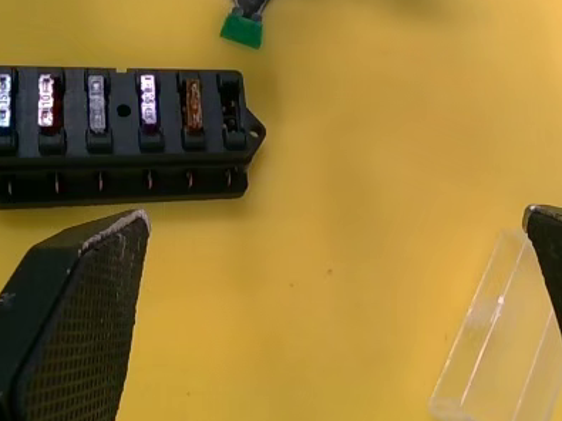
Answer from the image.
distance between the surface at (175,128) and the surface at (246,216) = 4.1 centimeters
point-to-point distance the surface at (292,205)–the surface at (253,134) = 3.1 centimeters
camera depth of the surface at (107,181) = 18.2 centimeters
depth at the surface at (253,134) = 19.2 centimeters
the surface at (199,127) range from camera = 17.9 centimeters
